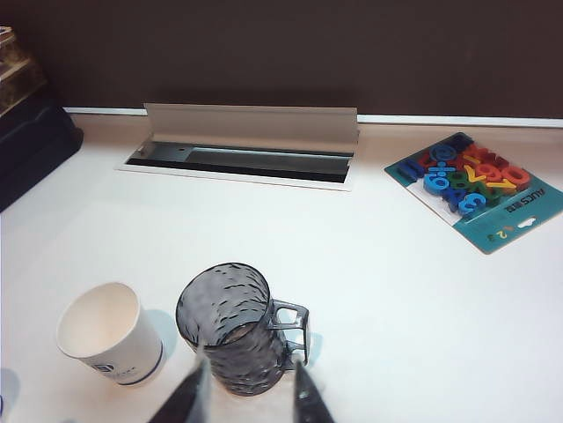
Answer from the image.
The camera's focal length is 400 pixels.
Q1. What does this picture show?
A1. A white table with a paper cup, a grey see-through mug and a pack of colourful letters and numbers on it.

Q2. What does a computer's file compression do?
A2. It makes files take up less storage space.

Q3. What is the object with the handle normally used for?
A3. Holding drinks

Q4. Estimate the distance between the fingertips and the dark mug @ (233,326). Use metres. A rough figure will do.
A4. roughly 0.32 metres

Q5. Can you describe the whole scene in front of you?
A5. You are looking down at a white tabletop with a white paper cup and a dark translucent mug near your gripper. Further back, a flap stands open over a slot in the table, and a pack of colourful characters lies to the right. A dark surface fills the background, and part of a dark object shows at the left edge.

